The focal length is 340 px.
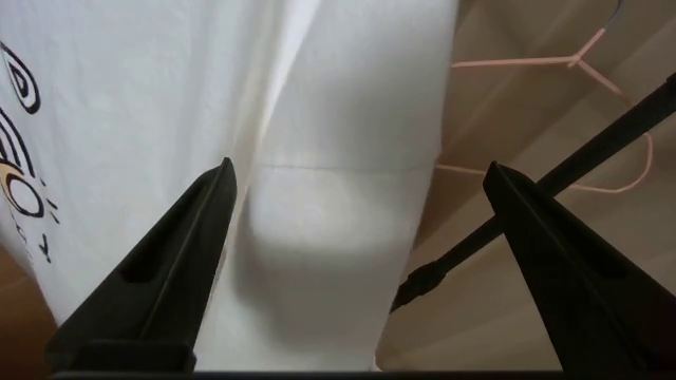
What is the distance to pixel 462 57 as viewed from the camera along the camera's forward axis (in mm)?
541

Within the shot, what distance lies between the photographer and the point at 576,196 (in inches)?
19.53

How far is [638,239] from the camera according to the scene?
47.0 cm

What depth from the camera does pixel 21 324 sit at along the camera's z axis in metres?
0.886

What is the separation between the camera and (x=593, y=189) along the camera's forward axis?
47.9 centimetres

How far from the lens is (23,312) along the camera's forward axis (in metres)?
0.900

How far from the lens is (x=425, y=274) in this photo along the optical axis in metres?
0.431

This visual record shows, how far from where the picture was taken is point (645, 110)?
23.6cm
